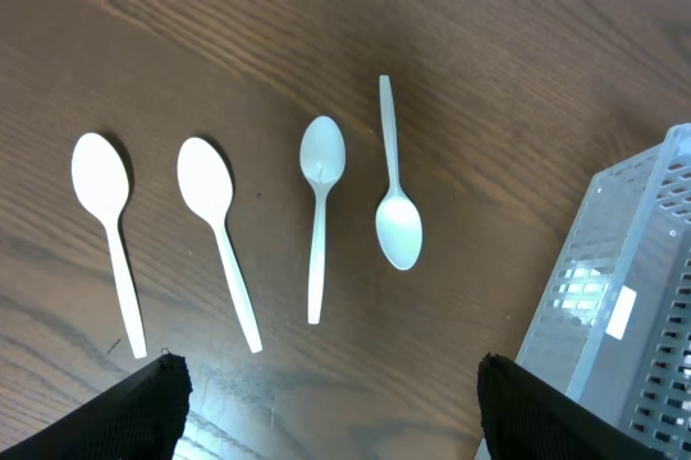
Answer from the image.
Which side of the fingers is the white container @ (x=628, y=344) on, and how far over? Right by 26 cm.
With 16 cm more along my pointing direction, would I still be short of the white spoon @ (x=321, y=145)? Yes.
From where this photo was taken, how far away is the white container? 35 cm.
